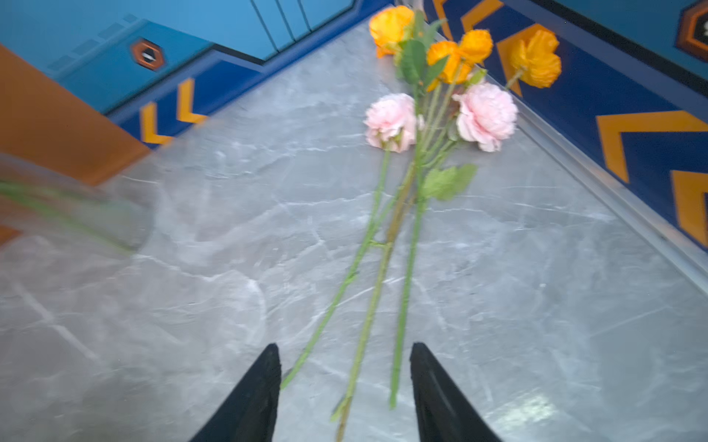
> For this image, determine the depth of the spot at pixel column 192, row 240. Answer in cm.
About 36.8 cm from the camera.
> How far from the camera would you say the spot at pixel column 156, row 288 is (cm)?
35.1 cm or so.
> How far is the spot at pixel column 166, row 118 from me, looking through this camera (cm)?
Maybe 48.8 cm.
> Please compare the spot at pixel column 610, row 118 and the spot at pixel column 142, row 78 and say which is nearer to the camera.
Closer: the spot at pixel column 610, row 118
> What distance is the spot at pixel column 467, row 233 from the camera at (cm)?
Depth: 26.9 cm.
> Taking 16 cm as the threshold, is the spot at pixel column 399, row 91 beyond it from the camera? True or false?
True
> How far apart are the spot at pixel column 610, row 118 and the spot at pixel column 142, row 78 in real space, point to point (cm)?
Approximately 66.8 cm.
